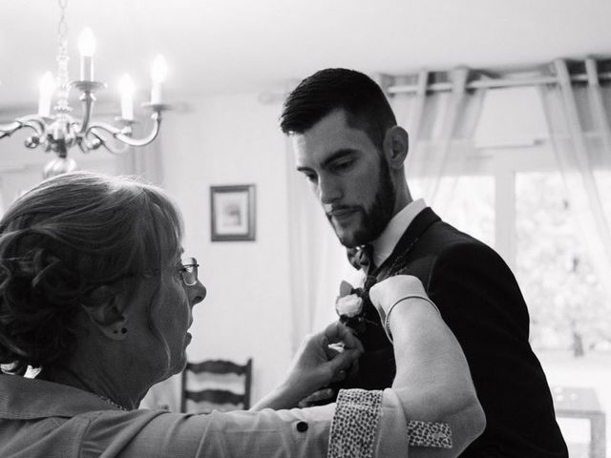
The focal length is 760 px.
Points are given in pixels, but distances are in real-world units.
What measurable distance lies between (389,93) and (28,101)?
9.41 ft

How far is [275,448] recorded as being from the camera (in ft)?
3.01

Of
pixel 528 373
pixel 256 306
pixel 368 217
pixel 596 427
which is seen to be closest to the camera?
pixel 528 373

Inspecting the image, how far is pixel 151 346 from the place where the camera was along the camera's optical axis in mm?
1097

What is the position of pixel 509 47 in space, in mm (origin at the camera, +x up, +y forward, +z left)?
(1081, 4535, -1212)

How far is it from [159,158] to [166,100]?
1.48 ft

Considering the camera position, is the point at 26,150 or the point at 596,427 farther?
the point at 26,150

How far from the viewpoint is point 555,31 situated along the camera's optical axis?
423cm

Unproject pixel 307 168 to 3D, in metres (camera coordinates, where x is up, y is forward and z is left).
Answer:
(0.13, 1.64, -0.01)

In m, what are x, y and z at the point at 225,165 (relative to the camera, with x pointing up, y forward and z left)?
(0.47, 5.65, 0.59)

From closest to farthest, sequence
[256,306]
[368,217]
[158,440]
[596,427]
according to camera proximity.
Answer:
1. [158,440]
2. [368,217]
3. [596,427]
4. [256,306]

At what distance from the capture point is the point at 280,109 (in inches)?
215

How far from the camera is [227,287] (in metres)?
5.64

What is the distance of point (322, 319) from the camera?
5.18 m

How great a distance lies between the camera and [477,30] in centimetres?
421

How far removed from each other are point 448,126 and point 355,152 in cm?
355

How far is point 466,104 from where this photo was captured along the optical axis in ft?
16.5

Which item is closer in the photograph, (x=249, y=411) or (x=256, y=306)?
(x=249, y=411)

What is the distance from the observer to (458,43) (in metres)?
4.47

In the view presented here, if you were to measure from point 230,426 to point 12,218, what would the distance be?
0.39 metres

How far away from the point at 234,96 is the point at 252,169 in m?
0.57

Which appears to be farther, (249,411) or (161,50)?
(161,50)

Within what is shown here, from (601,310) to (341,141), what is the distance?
392cm
